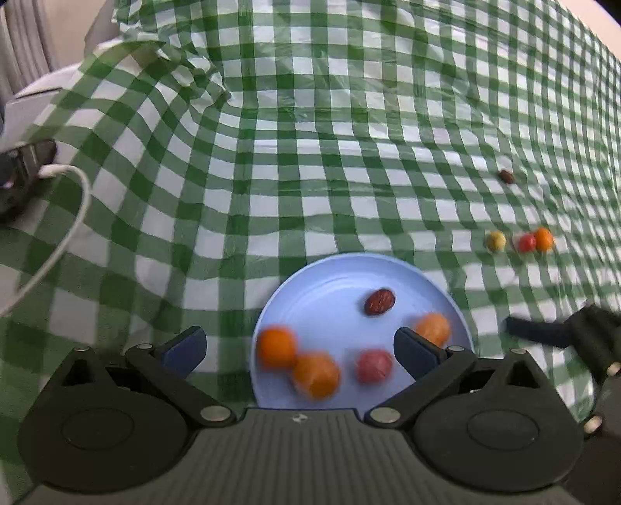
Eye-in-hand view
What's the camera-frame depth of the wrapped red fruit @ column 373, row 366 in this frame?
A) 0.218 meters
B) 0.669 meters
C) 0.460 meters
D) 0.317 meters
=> A
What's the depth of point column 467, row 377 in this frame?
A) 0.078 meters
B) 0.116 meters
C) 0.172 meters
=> A
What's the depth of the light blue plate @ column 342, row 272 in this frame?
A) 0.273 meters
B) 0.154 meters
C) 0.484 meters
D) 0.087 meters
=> A
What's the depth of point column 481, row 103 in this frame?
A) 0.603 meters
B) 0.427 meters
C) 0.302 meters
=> B
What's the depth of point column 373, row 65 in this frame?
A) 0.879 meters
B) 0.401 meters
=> B
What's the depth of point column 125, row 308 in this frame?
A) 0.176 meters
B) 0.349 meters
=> A
